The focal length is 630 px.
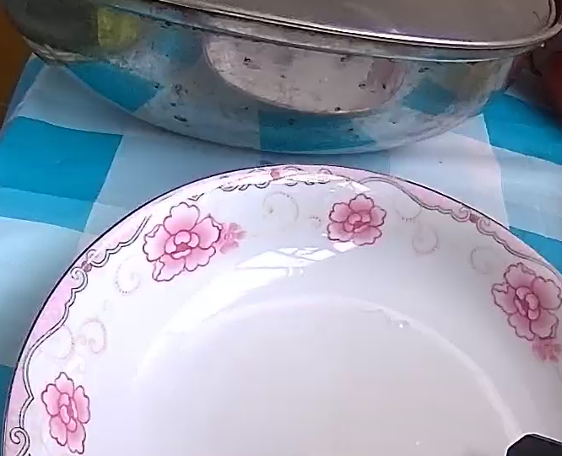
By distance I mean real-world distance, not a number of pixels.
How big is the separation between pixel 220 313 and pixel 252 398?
27 mm

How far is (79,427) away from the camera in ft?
0.460

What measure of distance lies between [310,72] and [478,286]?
0.280 feet

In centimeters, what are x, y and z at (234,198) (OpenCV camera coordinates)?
(-1.3, -0.9, 18.4)

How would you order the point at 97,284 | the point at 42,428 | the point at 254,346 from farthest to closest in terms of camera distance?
the point at 254,346, the point at 97,284, the point at 42,428

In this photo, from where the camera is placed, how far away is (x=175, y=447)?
15.5 centimetres

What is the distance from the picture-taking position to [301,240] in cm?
19.5

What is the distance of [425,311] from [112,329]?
100 mm

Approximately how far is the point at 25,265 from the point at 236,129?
0.088 meters

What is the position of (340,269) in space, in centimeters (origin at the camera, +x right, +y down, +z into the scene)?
(1.9, 1.3, 19.8)

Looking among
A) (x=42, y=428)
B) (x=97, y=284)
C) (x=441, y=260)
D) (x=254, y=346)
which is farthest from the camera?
(x=441, y=260)

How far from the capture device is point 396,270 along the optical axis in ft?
0.658

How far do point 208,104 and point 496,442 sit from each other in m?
0.142

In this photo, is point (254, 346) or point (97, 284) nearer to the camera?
point (97, 284)

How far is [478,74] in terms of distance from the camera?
8.59 inches

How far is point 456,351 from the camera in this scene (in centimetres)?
19.4

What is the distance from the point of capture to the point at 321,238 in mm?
197

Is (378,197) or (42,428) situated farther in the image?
(378,197)

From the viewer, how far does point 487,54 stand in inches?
7.92

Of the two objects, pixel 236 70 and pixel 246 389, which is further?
pixel 236 70

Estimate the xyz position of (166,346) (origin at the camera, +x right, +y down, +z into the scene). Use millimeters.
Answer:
(-31, 32, 168)

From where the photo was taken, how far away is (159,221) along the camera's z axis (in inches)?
6.72

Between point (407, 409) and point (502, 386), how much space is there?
3.4 cm
